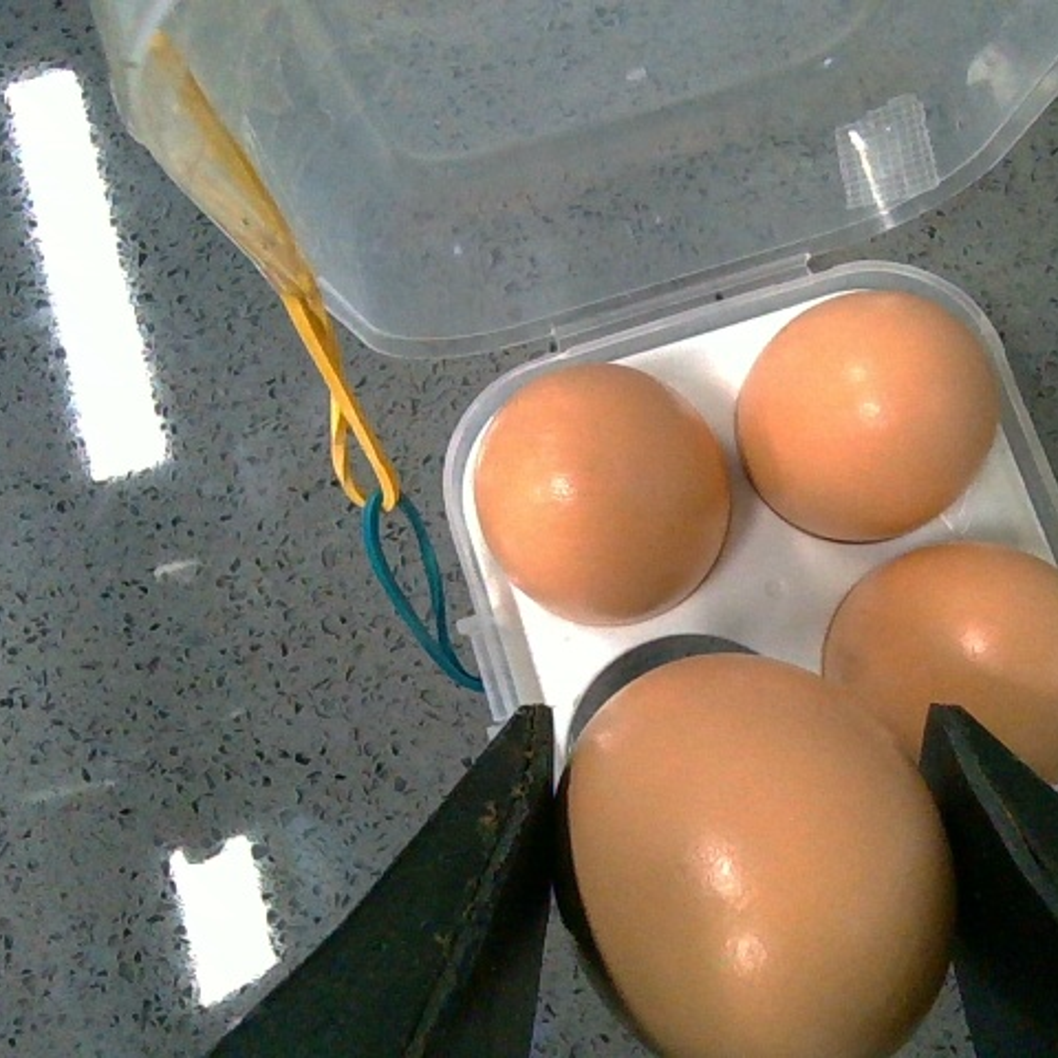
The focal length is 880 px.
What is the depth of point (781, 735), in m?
0.085
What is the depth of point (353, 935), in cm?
6.5
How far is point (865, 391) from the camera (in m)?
0.130
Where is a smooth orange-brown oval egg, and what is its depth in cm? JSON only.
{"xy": [752, 880], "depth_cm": 7.7}
